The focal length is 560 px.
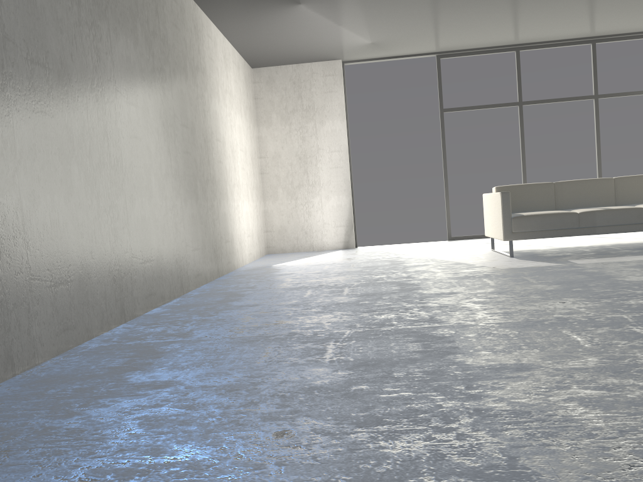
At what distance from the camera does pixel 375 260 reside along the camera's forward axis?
5677 mm

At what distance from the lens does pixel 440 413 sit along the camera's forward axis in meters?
1.47

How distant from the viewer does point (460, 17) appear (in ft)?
19.6

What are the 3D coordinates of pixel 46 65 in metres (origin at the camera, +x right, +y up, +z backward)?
(-1.26, 0.81, -2.56)

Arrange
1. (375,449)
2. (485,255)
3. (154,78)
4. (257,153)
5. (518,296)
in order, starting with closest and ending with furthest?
1. (375,449)
2. (518,296)
3. (154,78)
4. (485,255)
5. (257,153)

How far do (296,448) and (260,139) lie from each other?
6.48 metres

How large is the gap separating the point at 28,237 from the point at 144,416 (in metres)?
1.13

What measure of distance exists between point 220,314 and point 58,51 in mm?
1588

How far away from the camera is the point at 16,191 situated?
2.28 meters

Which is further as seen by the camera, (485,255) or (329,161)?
(329,161)

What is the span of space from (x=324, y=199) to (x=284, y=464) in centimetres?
631

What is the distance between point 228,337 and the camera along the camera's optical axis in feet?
8.46

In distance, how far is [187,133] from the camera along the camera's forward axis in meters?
4.52

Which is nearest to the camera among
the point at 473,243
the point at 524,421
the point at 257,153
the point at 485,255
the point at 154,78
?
the point at 524,421

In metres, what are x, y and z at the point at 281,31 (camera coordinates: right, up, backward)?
(-0.43, 2.26, -5.99)

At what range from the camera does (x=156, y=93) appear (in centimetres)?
389

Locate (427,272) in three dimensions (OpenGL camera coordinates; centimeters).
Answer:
(84, -25, -441)

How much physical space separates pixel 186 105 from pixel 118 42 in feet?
3.95

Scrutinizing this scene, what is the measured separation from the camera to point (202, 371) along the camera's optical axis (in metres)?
2.05

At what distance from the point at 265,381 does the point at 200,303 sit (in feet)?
6.30

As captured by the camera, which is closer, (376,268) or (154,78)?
(154,78)

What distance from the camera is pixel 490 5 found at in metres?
5.68

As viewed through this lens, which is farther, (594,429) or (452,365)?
(452,365)
